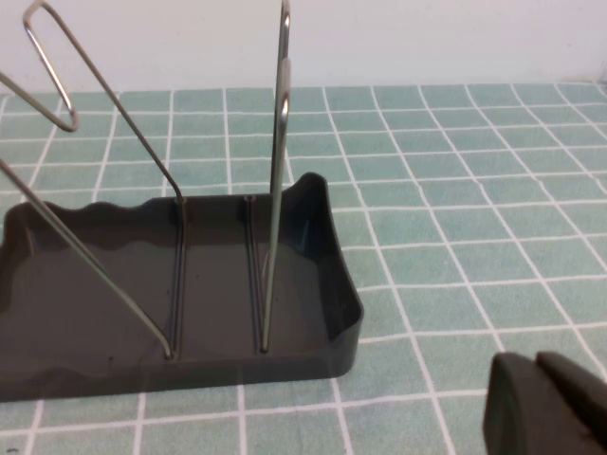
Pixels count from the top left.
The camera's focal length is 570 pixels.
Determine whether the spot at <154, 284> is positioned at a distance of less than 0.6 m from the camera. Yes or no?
yes
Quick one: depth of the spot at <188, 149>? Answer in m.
0.485 m
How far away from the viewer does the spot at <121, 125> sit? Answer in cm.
50.7 cm
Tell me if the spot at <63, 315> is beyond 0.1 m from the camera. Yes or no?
yes
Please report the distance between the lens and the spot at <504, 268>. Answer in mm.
398 mm
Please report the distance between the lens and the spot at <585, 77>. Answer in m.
0.640 m
